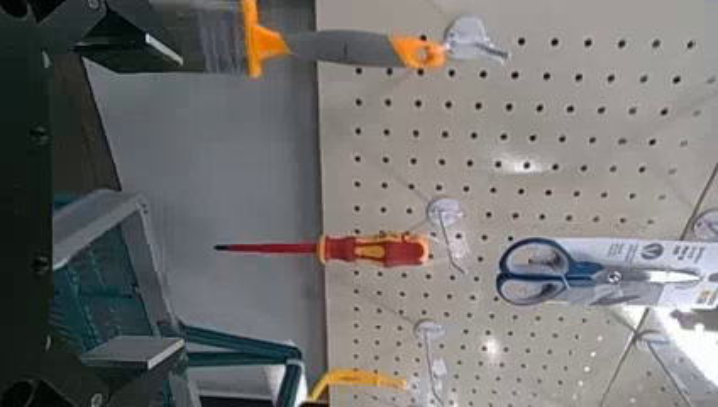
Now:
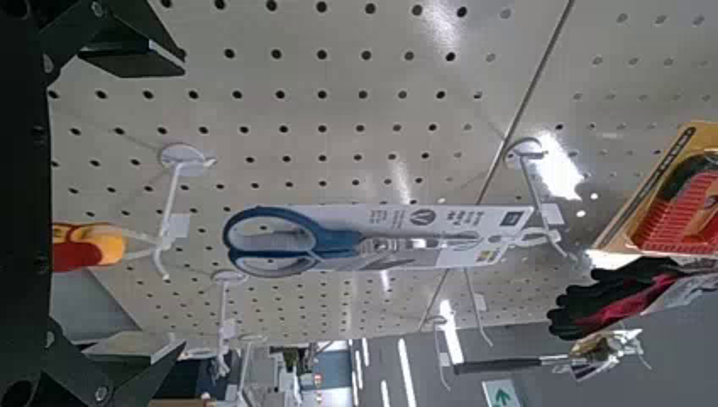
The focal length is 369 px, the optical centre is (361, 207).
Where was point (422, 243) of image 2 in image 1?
[652, 276]
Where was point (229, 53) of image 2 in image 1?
[503, 136]
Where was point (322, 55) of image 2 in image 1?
[563, 139]
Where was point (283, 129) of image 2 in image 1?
[521, 191]
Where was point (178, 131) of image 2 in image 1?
[450, 189]
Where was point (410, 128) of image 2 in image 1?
[615, 195]
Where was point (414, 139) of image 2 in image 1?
[616, 205]
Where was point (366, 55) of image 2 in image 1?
[593, 140]
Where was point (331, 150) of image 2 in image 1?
[550, 210]
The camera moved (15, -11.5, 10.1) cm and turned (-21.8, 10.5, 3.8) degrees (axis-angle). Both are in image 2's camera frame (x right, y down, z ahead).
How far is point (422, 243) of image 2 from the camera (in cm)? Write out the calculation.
Same point in image 1: (652, 276)
Lens distortion: small
With the camera's turn undone = (652, 276) rotated by (21.8, -10.5, -3.8) degrees = (556, 118)
Disparity in x = 556 - 422 = 134 px
Pixels from centre = 556 - 361 = 195 px
Depth = (focal length · move right - pixels from centre · move ahead) / disparity = (369 · 15 - 195 · 10.1) / 134 = (5535 - 1969.5) / 134 = 3565.5 / 134 = 26.6 cm
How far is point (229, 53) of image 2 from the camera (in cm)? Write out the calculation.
Same point in image 1: (503, 136)
Lens distortion: small
With the camera's turn undone = (503, 136) rotated by (21.8, -10.5, -3.8) degrees = (435, -30)
Disparity in x = 435 - 229 = 206 px
Pixels from centre = 435 - 361 = 74 px
Depth = (focal length · move right - pixels from centre · move ahead) / disparity = (369 · 15 - 74 · 10.1) / 206 = (5535 - 747.4) / 206 = 4787.6 / 206 = 23.2 cm
